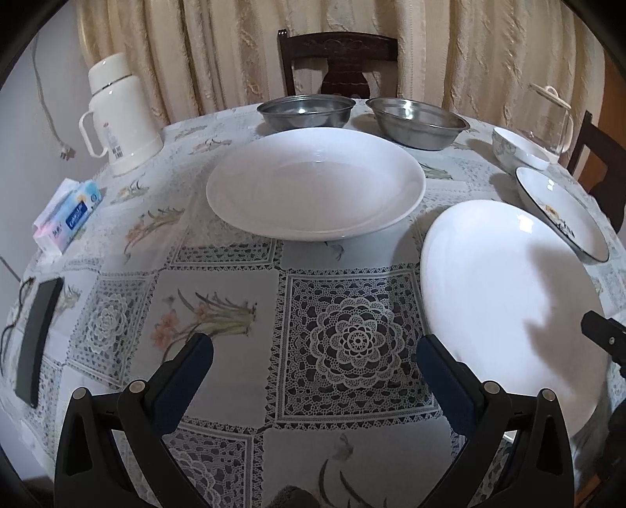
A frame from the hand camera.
Which sits closer to the camera, the table at (x=219, y=281) or the surface at (x=477, y=358), in this frame?
The surface at (x=477, y=358)

Can you tell how far the surface at (x=216, y=73) is from the camera?
53.9 cm

distance the surface at (x=419, y=417) and the surface at (x=244, y=91)
83.6 cm

chair visible?
Yes

